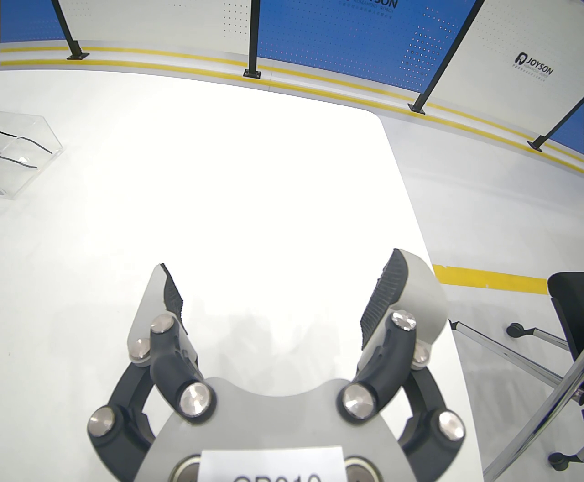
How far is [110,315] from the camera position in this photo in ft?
0.567

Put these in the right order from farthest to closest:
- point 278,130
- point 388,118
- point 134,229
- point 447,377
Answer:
point 388,118, point 278,130, point 134,229, point 447,377

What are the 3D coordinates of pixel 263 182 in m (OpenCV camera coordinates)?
(-0.025, -0.075, 0.272)

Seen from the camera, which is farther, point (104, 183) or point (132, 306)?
point (104, 183)

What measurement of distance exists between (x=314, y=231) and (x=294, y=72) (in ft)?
6.573

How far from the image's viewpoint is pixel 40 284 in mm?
178

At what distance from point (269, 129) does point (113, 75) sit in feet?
1.013

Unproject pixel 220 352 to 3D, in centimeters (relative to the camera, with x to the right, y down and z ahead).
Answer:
(-4.8, 8.2, 16.9)

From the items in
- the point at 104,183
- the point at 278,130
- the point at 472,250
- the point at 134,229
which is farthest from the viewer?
the point at 472,250

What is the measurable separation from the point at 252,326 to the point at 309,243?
0.098 meters

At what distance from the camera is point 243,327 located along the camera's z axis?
18.1 cm

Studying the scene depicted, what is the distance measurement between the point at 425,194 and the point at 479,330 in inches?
32.13

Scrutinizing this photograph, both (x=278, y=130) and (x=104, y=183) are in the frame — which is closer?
(x=104, y=183)

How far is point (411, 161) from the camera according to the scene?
5.002ft

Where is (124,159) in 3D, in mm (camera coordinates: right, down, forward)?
(-196, -106, 266)

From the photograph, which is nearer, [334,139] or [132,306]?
[132,306]

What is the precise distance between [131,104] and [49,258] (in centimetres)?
26.9

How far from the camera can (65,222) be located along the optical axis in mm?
211

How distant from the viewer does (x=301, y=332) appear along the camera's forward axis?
0.604 feet

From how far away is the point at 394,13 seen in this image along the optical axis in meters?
1.297

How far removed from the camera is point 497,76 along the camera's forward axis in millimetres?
1559

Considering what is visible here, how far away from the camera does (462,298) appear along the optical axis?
1.111 metres

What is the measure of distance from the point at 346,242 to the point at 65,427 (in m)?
0.262
